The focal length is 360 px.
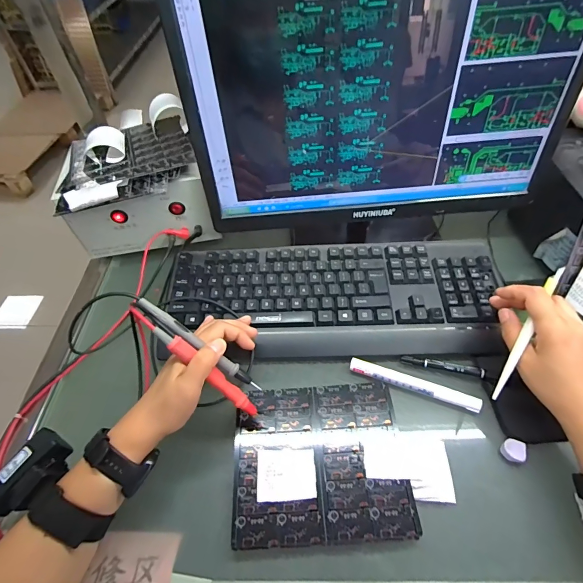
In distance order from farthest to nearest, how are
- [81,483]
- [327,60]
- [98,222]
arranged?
1. [98,222]
2. [327,60]
3. [81,483]

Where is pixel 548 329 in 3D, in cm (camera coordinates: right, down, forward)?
(23.6, 3.5, 32.8)

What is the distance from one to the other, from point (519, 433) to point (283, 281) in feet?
1.017

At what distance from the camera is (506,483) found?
34.6cm

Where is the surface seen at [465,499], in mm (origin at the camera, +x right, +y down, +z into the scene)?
(164, 197, 337)

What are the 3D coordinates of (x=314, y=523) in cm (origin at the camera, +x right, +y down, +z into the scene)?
(2.1, 20.8, 31.9)

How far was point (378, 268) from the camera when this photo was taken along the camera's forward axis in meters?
0.470

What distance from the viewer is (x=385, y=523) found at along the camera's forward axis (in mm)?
316

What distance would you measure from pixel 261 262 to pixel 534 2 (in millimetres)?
389

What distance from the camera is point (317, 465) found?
34.5cm

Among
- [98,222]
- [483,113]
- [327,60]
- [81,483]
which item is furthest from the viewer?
[98,222]

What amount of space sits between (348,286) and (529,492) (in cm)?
27.8

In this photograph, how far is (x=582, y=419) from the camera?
0.309 meters

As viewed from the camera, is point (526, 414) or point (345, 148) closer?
point (526, 414)

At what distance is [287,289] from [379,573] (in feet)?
0.982

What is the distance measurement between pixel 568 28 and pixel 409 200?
22.1 cm

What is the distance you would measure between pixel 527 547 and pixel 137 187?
558mm

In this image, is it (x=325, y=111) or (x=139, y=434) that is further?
(x=325, y=111)

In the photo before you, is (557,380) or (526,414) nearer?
(557,380)

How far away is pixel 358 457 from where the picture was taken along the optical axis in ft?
1.148

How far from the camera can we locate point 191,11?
1.100 feet

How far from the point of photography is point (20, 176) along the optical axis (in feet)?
5.108

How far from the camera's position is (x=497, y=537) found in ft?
1.058
